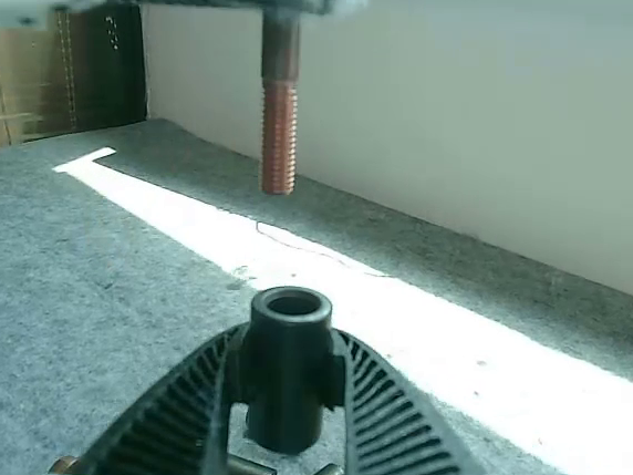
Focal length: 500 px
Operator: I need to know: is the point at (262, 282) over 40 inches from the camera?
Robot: No.
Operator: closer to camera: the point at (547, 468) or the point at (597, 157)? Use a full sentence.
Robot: Of the point at (547, 468) and the point at (597, 157), the lower depth value goes to the point at (547, 468).
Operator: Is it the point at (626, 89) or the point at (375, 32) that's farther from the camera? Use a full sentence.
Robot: Of the point at (626, 89) and the point at (375, 32), the more remote from the camera is the point at (375, 32).
